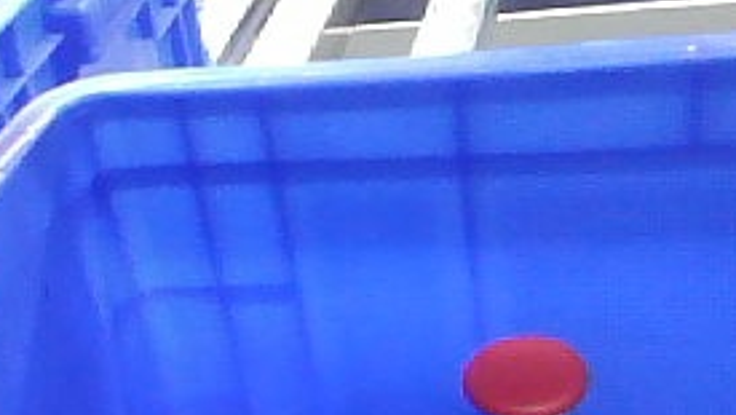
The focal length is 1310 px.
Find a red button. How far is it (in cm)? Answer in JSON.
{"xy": [523, 378], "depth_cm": 42.1}
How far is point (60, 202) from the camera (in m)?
0.452
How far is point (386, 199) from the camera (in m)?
0.445
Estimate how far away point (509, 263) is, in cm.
44.9
